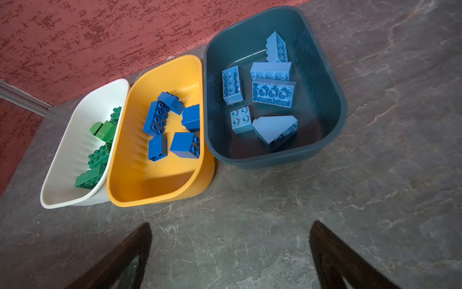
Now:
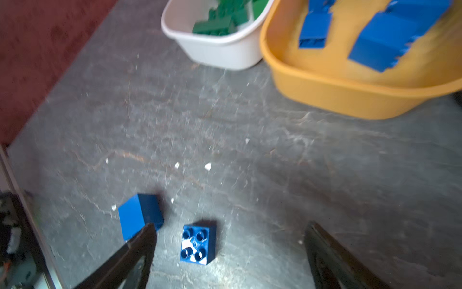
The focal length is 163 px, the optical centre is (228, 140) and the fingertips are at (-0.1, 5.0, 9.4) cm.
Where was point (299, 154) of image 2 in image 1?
[173, 240]
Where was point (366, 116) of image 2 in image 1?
[198, 192]
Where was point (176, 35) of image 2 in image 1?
[52, 207]
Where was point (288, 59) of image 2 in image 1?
[149, 174]
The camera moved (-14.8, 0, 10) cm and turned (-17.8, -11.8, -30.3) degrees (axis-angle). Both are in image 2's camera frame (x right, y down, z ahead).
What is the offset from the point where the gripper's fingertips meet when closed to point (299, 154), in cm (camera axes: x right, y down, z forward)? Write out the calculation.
In image 1: (173, 240)
Lens distortion: small
Corrected for the turn = (173, 240) rotated by (17.8, 11.8, 30.3) degrees = (187, 152)
Shift in x = 187 − 299 = -112 px
Pixels from centre = 187 − 228 = -41 px
Depth = (focal length × move right − pixels from centre × move ahead) / shift = (163 × (-14.8) − (-41) × 10) / (-112) = (-2412.4 − (-410)) / (-112) = -2002.4 / (-112) = 17.9 cm
Right of the camera ≈ 7.9 cm
Down from the camera ≈ 1.4 cm
From the fingertips = (right, down, depth) − fingertips = (7.9, 1.4, 17.9) − (-0.1, 5.0, 9.4) = (8.0, -3.6, 8.5) cm
Is that point where the fingertips would close? no
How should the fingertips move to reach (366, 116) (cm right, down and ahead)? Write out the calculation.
In image 1: (198, 192)
Lens distortion: small
Corrected for the turn = (198, 192) rotated by (17.8, 11.8, 30.3) degrees = (223, 129)
Shift in x = 223 − 366 = -143 px
Pixels from centre = 223 − 228 = -5 px
Depth = (focal length × move right − pixels from centre × move ahead) / shift = (163 × (-14.8) − (-5) × 10) / (-143) = (-2412.4 − (-50)) / (-143) = -2362.4 / (-143) = 16.5 cm
Right of the camera ≈ 14.1 cm
Down from the camera ≈ -2.3 cm
From the fingertips = (right, down, depth) − fingertips = (14.1, -2.3, 16.5) − (-0.1, 5.0, 9.4) = (14.2, -7.3, 7.1) cm
Is that point where the fingertips would close? no
